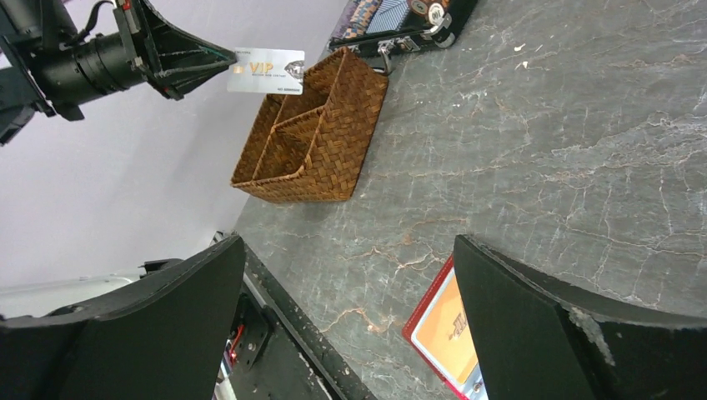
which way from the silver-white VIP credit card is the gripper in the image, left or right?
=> right
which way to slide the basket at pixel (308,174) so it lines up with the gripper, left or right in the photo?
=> right
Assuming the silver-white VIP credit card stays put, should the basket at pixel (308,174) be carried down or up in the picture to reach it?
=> up
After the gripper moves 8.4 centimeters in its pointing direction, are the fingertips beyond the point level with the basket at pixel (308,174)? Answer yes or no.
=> No.
